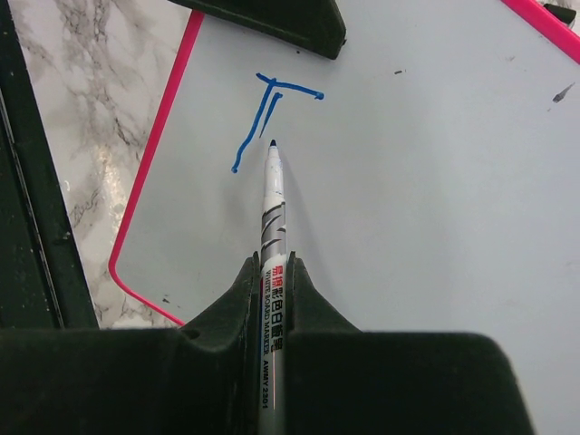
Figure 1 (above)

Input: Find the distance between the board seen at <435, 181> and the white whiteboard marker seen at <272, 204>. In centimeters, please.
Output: 8.3
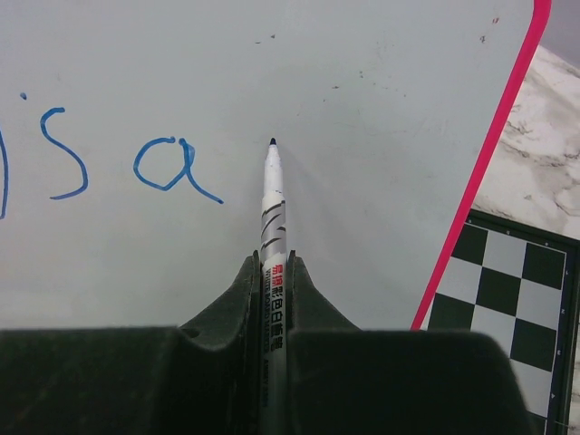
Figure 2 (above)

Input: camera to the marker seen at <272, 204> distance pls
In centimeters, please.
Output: 14.2
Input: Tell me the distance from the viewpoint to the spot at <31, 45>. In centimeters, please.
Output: 17.1
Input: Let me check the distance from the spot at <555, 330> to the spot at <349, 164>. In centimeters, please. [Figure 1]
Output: 16.2
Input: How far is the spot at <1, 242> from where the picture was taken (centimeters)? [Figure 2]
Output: 22.9
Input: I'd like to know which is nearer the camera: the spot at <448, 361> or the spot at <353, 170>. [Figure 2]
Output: spot at <448, 361>
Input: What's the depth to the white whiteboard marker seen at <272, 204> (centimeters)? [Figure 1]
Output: 14.3
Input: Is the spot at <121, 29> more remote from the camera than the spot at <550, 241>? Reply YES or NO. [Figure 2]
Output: NO.
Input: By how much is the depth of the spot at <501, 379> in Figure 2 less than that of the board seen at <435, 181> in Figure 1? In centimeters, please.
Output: 14.0
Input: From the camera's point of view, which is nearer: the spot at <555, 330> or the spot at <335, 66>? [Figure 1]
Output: spot at <335, 66>
